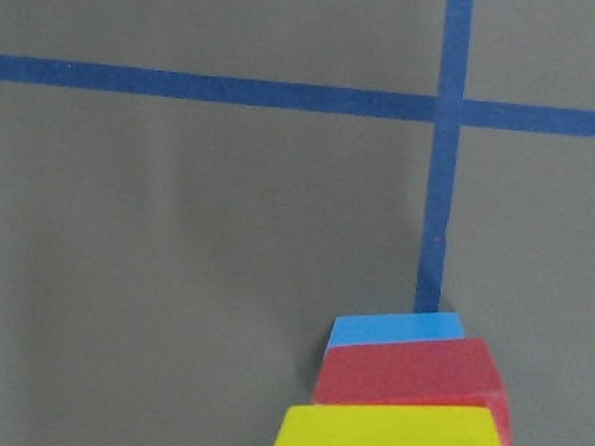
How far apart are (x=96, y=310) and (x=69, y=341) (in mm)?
17

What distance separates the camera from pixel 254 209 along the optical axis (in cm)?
27.2

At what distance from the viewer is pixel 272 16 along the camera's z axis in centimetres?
26.0

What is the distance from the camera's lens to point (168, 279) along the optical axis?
0.281 metres

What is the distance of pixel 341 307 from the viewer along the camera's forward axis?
274mm

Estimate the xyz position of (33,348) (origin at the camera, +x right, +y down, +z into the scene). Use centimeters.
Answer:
(-10.8, 5.1, 29.3)

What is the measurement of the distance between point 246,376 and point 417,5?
162mm

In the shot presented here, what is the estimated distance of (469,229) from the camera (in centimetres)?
26.3

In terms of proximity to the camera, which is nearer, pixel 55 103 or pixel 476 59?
pixel 476 59

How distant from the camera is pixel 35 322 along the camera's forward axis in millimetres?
291

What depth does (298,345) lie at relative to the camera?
10.98 inches

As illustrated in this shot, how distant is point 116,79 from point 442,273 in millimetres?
148

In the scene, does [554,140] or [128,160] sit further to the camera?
[128,160]

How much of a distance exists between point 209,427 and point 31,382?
76 millimetres

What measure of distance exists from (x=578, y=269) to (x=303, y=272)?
108 millimetres

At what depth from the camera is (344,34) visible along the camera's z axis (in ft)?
0.845

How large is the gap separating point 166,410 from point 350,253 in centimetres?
10.1

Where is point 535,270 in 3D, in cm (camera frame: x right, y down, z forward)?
(9.4, 1.9, 26.2)

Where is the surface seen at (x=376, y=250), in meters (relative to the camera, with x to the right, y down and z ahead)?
(0.031, 0.011, 0.269)

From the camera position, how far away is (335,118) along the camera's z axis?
0.863 feet

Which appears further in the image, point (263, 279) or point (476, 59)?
point (263, 279)
